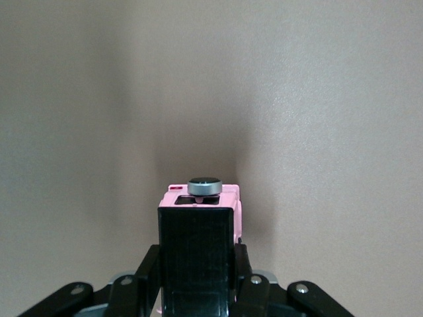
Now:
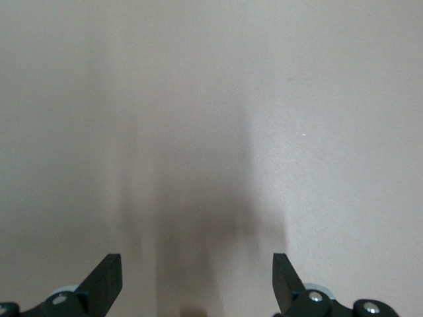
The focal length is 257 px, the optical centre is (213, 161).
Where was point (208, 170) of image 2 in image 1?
out of view
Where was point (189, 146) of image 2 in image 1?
out of view
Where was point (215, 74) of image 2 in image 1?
out of view
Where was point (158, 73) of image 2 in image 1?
out of view
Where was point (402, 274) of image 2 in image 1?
out of view
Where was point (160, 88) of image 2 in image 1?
out of view
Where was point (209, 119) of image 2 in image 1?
out of view
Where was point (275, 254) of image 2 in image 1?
on the gripper
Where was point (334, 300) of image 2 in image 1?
on the gripper
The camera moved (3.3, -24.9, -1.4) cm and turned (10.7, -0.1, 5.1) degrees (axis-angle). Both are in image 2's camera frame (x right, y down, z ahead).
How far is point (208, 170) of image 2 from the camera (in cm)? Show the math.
Same point in image 1: out of view, so can't triangulate
Depth by eye ≈ 20.0 cm
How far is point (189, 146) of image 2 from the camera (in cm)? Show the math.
Same point in image 1: out of view, so can't triangulate
Depth by eye ≈ 20.2 cm
